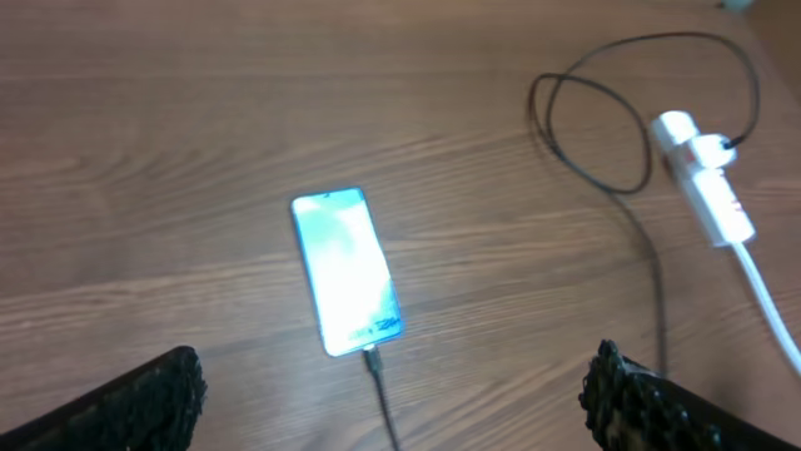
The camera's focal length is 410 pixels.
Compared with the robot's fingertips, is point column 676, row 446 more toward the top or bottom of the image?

bottom

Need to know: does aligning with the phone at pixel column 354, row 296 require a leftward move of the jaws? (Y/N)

Y

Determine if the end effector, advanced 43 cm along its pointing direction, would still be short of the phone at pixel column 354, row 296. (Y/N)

N

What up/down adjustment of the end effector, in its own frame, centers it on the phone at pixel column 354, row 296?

16.0 cm down

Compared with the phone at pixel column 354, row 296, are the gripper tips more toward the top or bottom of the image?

bottom

